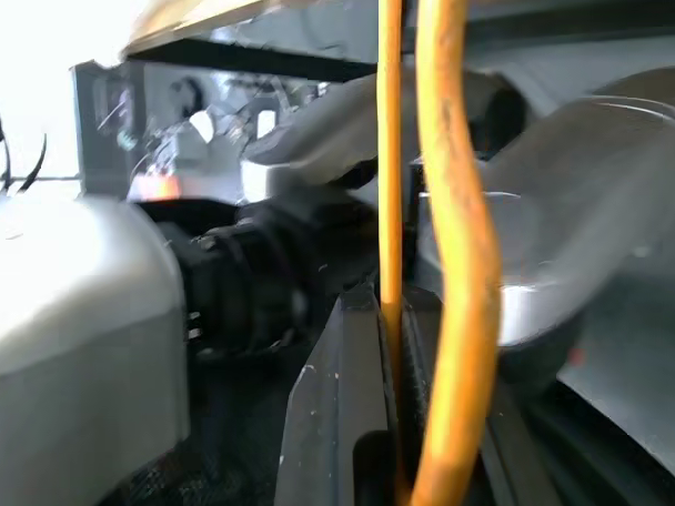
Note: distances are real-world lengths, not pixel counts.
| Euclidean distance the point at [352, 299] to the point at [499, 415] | 3cm |
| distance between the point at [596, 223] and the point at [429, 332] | 18cm |
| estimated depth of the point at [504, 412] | 6cm |
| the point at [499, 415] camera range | 6cm |
